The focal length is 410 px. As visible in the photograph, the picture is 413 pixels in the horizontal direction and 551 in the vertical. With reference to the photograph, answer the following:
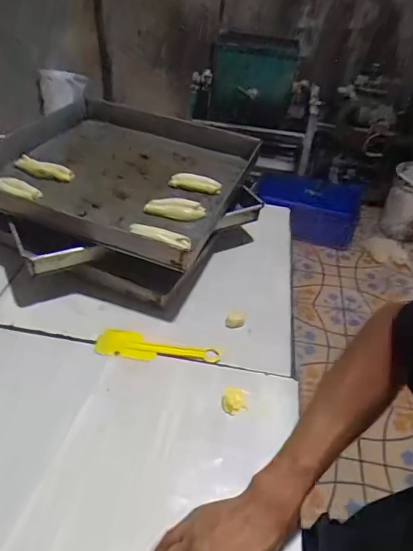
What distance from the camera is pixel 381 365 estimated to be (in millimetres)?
435

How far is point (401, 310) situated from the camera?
0.439 meters

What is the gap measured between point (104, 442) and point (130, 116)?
793mm

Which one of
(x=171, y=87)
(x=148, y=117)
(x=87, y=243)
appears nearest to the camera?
(x=87, y=243)

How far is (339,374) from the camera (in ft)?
1.458

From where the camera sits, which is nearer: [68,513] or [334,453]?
[334,453]

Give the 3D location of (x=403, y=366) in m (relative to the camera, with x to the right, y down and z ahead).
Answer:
(0.205, 0.095, 0.431)

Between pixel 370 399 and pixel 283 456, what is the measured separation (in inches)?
4.24

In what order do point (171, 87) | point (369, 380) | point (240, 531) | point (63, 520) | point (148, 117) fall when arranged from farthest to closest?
point (148, 117) → point (171, 87) → point (63, 520) → point (369, 380) → point (240, 531)

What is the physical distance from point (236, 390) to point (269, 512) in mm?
212

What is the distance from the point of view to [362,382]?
43.3cm

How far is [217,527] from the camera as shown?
389 mm

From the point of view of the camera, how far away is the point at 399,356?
43.4 centimetres

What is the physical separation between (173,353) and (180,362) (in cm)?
2.0

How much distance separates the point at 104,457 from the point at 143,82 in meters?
0.702

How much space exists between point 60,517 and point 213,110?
0.662m

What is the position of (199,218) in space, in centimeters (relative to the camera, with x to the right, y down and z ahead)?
(-1.4, -10.6, 77.0)

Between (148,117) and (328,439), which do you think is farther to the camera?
(148,117)

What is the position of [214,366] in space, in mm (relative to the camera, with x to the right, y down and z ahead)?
(13, 137, 624)

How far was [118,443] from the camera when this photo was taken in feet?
1.714

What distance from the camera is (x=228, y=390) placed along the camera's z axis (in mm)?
590

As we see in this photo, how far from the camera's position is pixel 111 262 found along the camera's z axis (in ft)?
2.220

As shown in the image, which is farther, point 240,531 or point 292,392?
point 292,392
